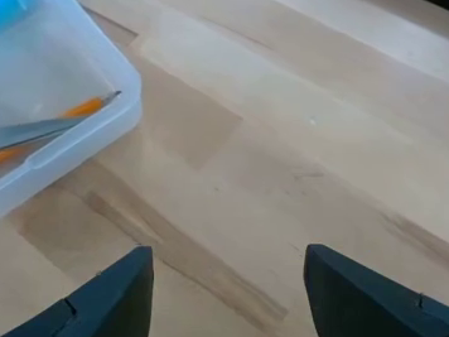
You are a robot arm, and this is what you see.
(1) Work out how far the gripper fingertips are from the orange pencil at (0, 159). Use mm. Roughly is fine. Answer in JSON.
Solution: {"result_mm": 189}
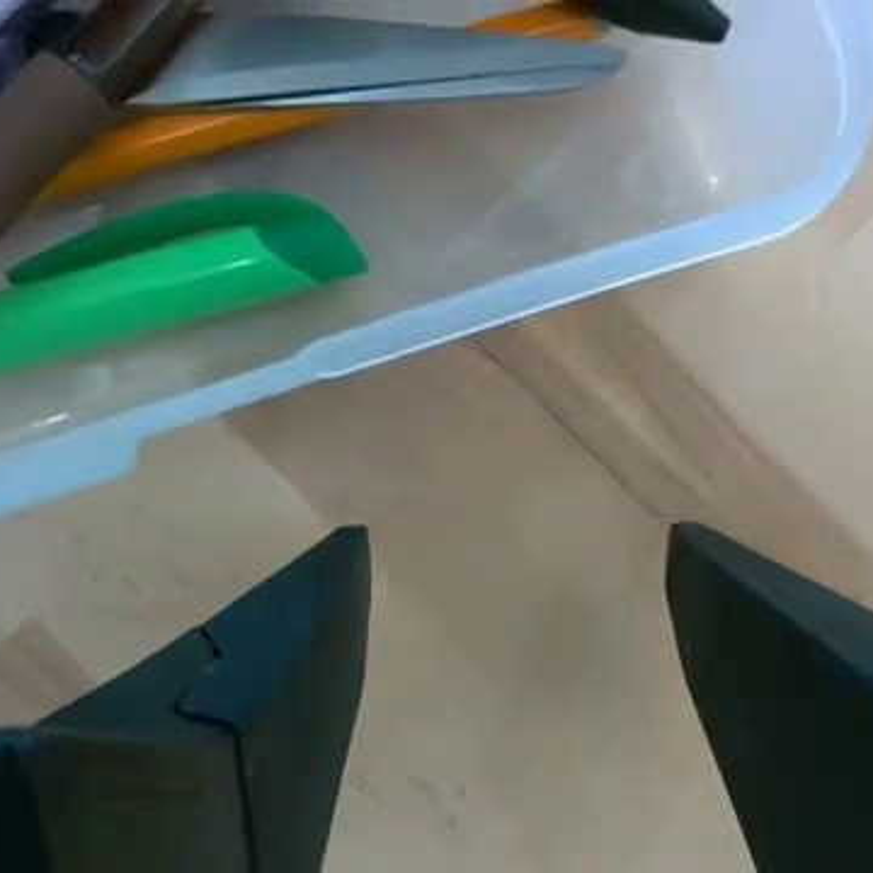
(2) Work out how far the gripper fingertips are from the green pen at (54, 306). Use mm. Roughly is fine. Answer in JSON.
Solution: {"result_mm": 80}
